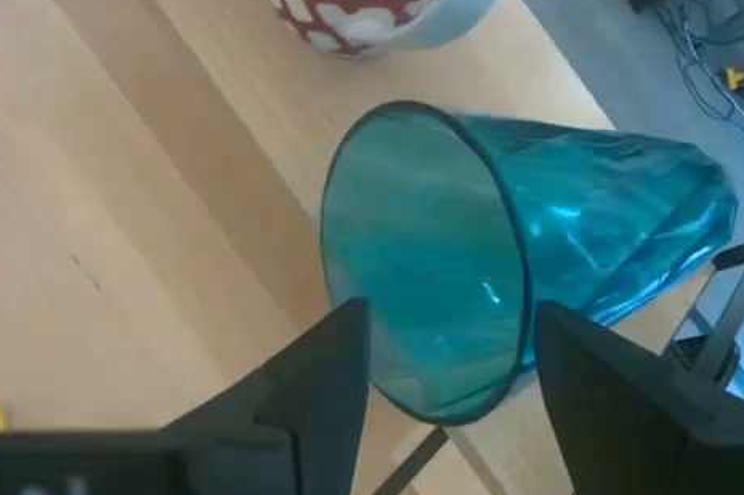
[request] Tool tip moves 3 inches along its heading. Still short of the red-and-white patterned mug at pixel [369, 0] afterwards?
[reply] Yep.
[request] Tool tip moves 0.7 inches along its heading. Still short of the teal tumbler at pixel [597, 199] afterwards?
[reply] Yep.
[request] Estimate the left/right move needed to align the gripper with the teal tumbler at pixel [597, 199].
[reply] Just about 3.7 centimeters to the right.
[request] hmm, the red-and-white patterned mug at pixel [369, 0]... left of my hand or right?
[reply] I'm going with left.
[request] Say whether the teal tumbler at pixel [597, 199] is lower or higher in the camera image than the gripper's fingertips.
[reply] In the camera image, the teal tumbler at pixel [597, 199] appears higher than the gripper's fingertips.
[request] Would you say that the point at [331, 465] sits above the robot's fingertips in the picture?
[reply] Nope.
